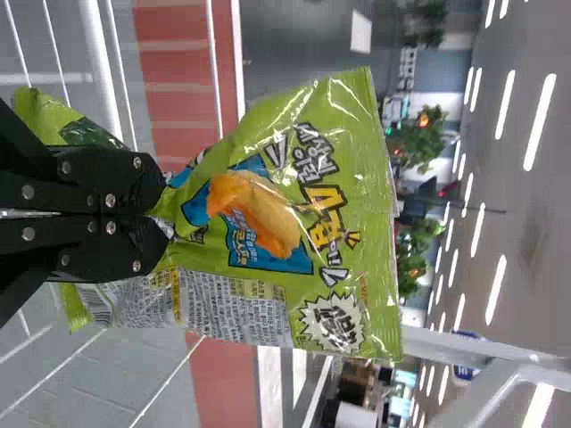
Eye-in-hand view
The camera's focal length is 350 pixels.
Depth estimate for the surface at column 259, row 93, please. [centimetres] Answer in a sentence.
From the lens, the surface at column 259, row 93 is about 273.9 cm away.

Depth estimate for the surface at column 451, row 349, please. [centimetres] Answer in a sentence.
From the lens, the surface at column 451, row 349 is about 24.4 cm away.

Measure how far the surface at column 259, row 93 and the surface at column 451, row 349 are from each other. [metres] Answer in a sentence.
The straight-line distance between the surface at column 259, row 93 and the surface at column 451, row 349 is 2.720 m.

